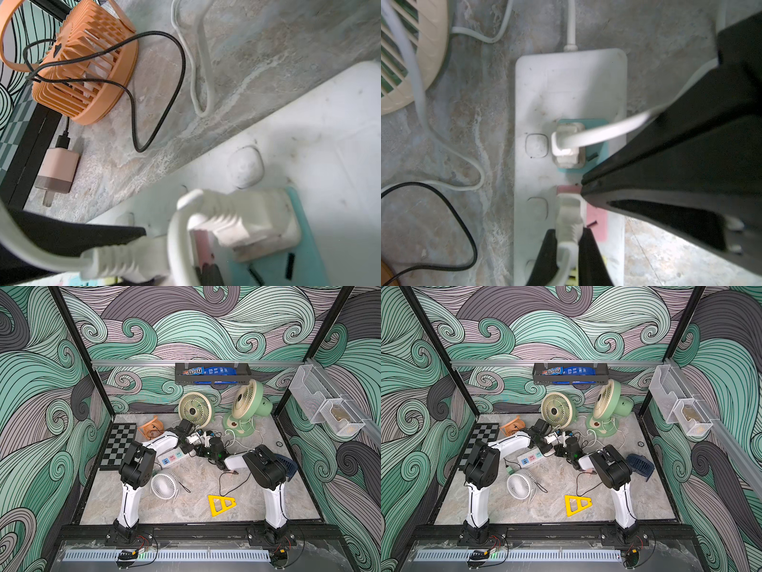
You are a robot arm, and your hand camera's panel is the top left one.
1. Say whether the arm needs to shift left or right to align with the pink adapter @ x=59, y=169.
I'm going with left.
2. How far ahead of the fingertips is the pink adapter @ x=59, y=169, measured along the gripper's pointing direction (metres)?
0.181 meters or so.
